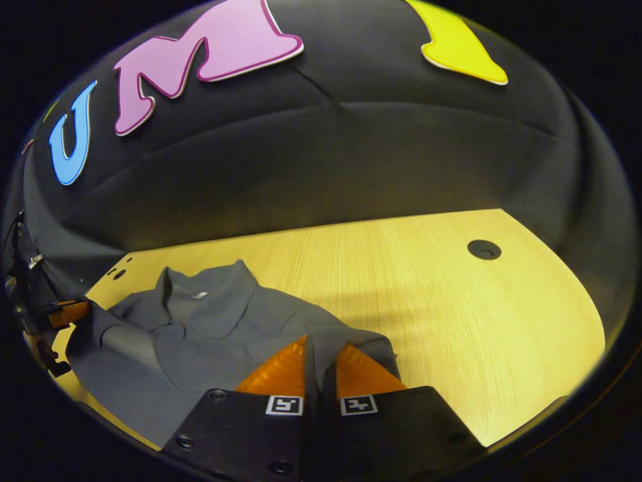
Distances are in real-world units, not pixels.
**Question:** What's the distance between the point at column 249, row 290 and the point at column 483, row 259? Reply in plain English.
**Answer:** The point at column 249, row 290 and the point at column 483, row 259 are 32.2 cm apart.

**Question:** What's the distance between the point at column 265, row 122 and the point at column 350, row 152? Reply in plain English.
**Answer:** The point at column 265, row 122 and the point at column 350, row 152 are 13.0 cm apart.

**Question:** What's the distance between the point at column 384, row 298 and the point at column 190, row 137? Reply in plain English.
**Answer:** The point at column 384, row 298 and the point at column 190, row 137 are 37.5 cm apart.

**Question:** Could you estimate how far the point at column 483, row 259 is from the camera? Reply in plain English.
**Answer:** The z-distance from the camera to the point at column 483, row 259 is 23.0 cm.

